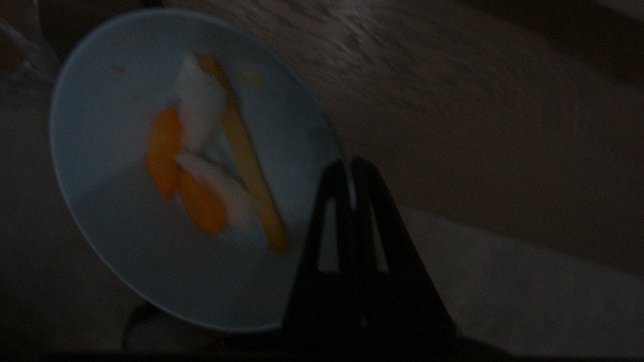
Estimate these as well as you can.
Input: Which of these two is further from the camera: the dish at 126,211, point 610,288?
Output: Point 610,288.
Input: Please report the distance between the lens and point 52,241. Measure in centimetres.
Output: 77.0 centimeters.
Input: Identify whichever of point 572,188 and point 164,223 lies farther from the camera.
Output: Point 572,188.
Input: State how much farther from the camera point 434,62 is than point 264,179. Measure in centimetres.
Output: 50.7 centimeters.
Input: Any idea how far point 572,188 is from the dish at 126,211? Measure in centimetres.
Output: 93.8 centimeters.
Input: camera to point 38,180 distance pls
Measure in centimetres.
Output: 72.0 centimeters.
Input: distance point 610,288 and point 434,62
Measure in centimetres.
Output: 81.6 centimeters.
